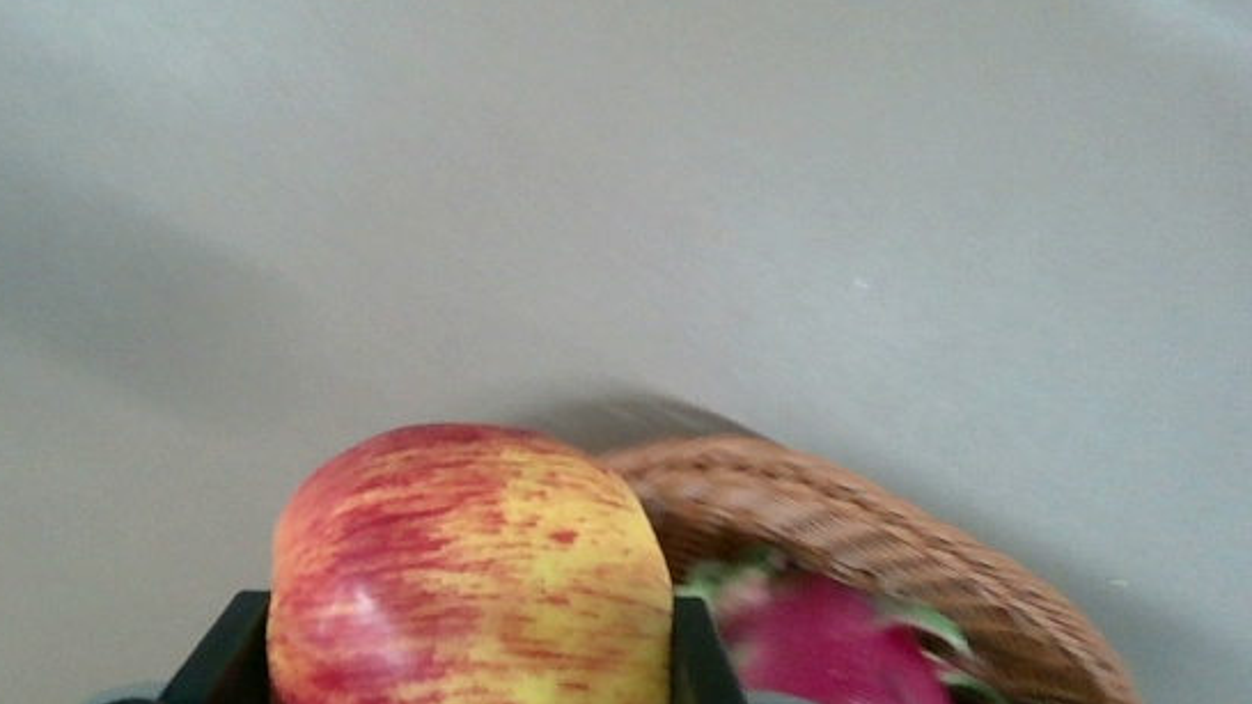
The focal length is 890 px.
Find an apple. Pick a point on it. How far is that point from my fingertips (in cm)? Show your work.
Where the fingertips would meet: at (469, 666), depth ≈ 16.4 cm
Apple: at (468, 608), depth ≈ 12.2 cm
Ahead = object depth − fingertip depth = 12.2 − 16.4 = -4.2 cm
Right of the fingertips ≈ 0.3 cm
Down from the fingertips ≈ -2.4 cm
Total distance = √(ahead² + right² + down²) = √((-4.2)² + 0.3² + (-2.4)²) = 4.8 cm
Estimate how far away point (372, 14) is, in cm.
39.5
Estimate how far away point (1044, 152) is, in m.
0.422
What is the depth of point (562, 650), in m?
0.123
